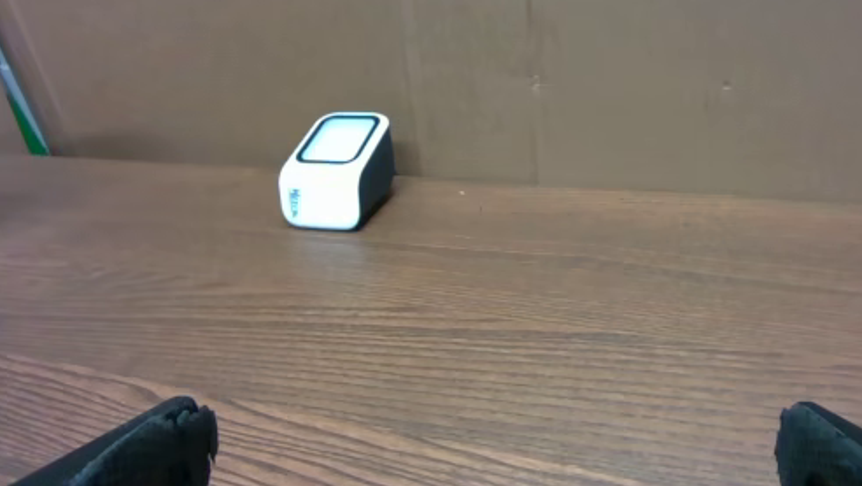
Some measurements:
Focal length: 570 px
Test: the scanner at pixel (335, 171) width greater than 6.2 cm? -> yes
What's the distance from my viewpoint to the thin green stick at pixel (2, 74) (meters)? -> Depth: 0.869 m.
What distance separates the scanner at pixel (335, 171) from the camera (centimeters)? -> It's about 55.7 cm away.
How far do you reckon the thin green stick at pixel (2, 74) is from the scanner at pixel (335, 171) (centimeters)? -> Looks like 70.7 cm.
